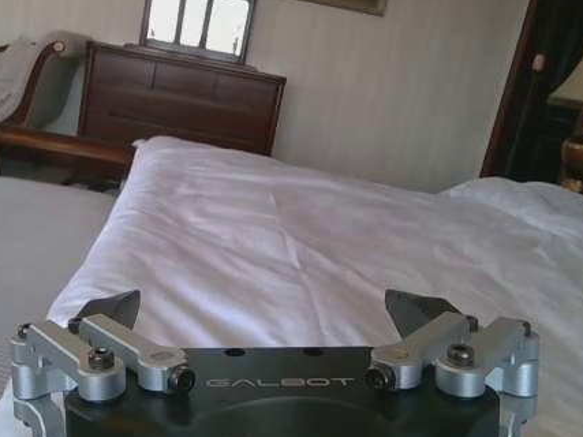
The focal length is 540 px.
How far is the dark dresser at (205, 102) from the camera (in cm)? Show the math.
True span ≈ 113.0 cm
Edge pixels: (83, 89), (279, 111)
Span in the image = √((279 - 83)² + (111 - 89)²) = 197 px
Distance from the camera = focal length · true span / span in the image = 540 · 113.0 / 197 = 309.7 cm
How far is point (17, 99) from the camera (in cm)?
281.8
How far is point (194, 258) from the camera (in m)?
0.787
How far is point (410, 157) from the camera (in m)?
3.738
